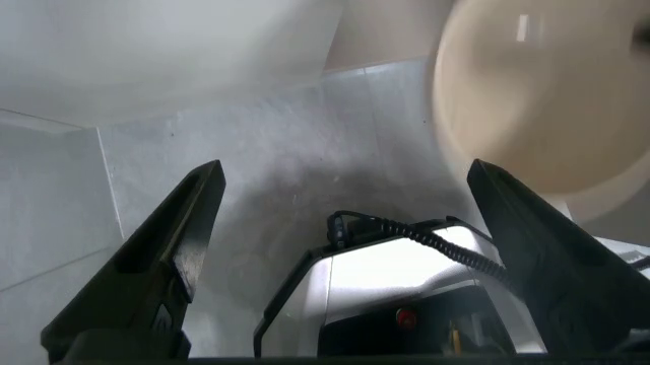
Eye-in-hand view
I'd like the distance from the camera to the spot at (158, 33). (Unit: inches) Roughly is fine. 11 inches
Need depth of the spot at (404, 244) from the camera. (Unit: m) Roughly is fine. 0.50 meters
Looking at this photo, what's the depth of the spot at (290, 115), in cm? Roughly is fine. 71 centimeters
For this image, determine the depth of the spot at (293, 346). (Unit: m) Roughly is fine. 0.53 meters
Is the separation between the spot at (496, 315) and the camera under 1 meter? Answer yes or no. yes
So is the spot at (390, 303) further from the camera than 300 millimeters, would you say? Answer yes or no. yes
